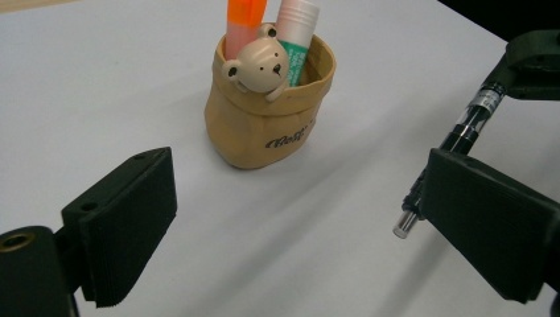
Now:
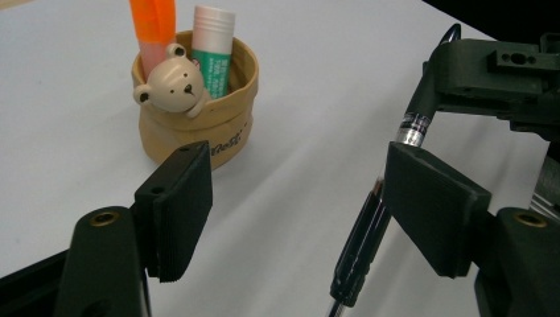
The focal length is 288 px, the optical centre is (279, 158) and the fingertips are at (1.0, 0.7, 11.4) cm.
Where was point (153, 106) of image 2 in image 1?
[237, 83]
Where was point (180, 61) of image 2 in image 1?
[271, 41]
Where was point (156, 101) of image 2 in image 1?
[242, 77]
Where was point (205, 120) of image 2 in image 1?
[280, 107]
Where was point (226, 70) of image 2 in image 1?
[302, 64]
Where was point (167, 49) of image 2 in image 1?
[260, 29]
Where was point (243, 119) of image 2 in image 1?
[311, 115]
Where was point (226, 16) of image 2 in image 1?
[311, 9]
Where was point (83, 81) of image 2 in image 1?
[155, 66]
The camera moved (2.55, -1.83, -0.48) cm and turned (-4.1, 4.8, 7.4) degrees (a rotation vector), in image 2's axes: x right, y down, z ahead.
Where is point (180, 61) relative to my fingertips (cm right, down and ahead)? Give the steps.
Same point in image 1: (271, 41)
Lens distortion: small
With the camera's turn undone = (271, 41) rotated by (4.1, -4.8, -7.4) degrees = (229, 19)
Parallax in x = 229 − 180 = 49 px
Pixels from centre = 229 − 279 = -50 px
Depth = (focal length × move right − pixels from centre × move ahead) ÷ parallax = (288 × 2.55 − (-50) × (-0.48)) ÷ 49 = (734.4 − 24) ÷ 49 = 710.4 ÷ 49 = 14.5 cm
Right of the camera = (x − centre x) × depth ÷ focal length = (180 − 279) × 14.5 ÷ 288 = -5.0 cm
Down from the camera = (y − centre y) × depth ÷ focal length = (61 − 158) × 14.5 ÷ 288 = -4.9 cm
Offset = (right, down, depth) − fingertips = (-5.0, -4.9, 14.5) − (1.0, 0.7, 11.4) = (-6.0, -5.6, 3.1) cm
Between the fingers? no
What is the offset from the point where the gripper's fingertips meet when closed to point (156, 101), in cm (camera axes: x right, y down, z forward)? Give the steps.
Same point in image 1: (242, 77)
Lens distortion: small
With the camera's turn undone = (242, 77) rotated by (4.1, -4.8, -7.4) degrees = (204, 60)
Parallax in x = 204 − 156 = 48 px
Pixels from centre = 204 − 279 = -75 px
Depth = (focal length × move right − pixels from centre × move ahead) ÷ parallax = (288 × 2.55 − (-75) × (-0.48)) ÷ 48 = (734.4 − 36) ÷ 48 = 698.4 ÷ 48 = 14.5 cm
Right of the camera = (x − centre x) × depth ÷ focal length = (156 − 279) × 14.5 ÷ 288 = -6.2 cm
Down from the camera = (y − centre y) × depth ÷ focal length = (101 − 158) × 14.5 ÷ 288 = -2.9 cm
Offset = (right, down, depth) − fingertips = (-6.2, -2.9, 14.5) − (1.0, 0.7, 11.4) = (-7.2, -3.6, 3.1) cm
Between the fingers? no
